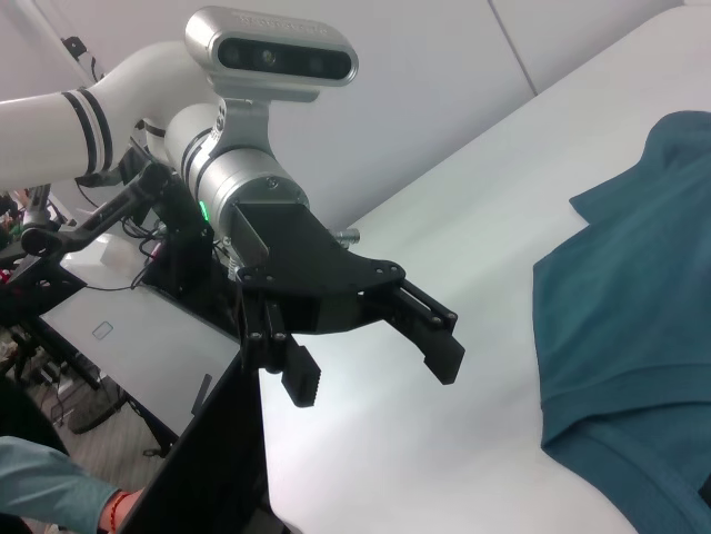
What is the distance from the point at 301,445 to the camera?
505 millimetres

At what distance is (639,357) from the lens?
1.235 feet

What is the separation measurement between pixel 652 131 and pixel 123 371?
1704 mm

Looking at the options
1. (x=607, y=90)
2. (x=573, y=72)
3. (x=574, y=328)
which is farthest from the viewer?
(x=573, y=72)

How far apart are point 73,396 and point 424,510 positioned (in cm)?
333.7

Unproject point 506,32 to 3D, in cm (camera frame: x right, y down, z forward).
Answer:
(17.1, -28.1, 80.3)

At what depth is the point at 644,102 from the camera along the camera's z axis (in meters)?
0.62

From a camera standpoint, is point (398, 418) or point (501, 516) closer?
point (501, 516)

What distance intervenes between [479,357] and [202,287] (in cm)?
155.2

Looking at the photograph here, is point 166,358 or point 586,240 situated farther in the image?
point 166,358

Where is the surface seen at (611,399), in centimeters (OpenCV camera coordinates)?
(13.3, 6.9, 36.2)

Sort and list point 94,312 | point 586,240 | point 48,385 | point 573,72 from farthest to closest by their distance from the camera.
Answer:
point 48,385 → point 94,312 → point 573,72 → point 586,240

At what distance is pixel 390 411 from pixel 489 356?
0.08 metres

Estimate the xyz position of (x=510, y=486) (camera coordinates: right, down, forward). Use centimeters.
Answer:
(7.9, 11.5, 35.9)

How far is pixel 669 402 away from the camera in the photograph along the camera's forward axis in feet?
1.12

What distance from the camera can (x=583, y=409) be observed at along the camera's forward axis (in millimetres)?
366

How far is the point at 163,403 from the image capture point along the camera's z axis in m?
1.97

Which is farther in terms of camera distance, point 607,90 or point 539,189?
point 607,90

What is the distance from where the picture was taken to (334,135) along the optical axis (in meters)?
0.83

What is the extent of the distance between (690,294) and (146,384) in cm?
177.4

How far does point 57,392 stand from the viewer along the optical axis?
347.8 centimetres

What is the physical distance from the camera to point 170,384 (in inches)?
76.66

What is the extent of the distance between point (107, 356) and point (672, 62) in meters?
1.66
